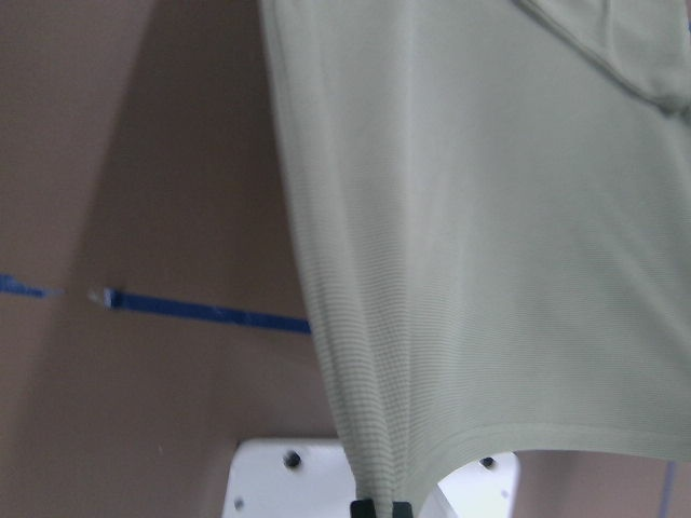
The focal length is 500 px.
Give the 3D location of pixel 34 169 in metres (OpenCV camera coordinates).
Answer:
(-0.188, -0.055, 0.302)

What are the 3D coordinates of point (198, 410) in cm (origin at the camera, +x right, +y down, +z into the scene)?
(-10.4, 10.4, 35.2)

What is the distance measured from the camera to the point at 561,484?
432 millimetres

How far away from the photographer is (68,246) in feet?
1.021

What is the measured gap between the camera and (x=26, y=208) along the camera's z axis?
0.986 ft

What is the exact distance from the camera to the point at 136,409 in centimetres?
33.4

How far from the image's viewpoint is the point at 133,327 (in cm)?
33.1

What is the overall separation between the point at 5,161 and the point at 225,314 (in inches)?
6.40

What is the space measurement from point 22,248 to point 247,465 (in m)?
0.203

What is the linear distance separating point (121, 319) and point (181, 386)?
0.202ft

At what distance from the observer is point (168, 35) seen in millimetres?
333

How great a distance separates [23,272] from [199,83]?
0.165 metres

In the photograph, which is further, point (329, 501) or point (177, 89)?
point (329, 501)

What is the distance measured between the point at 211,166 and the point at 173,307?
0.100m

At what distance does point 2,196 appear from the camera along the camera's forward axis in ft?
0.967

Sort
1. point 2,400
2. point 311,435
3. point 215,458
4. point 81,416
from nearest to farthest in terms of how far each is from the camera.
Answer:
point 2,400 < point 81,416 < point 215,458 < point 311,435

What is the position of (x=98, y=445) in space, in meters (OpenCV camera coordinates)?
(-0.160, 0.119, 0.325)

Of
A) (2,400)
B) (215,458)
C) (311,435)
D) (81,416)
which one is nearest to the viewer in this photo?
(2,400)

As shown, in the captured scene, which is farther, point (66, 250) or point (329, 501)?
point (329, 501)

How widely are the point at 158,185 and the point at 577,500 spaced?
17.17 inches

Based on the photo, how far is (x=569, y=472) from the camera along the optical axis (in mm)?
432

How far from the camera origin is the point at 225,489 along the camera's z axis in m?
0.364

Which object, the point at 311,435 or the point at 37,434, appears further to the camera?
the point at 311,435
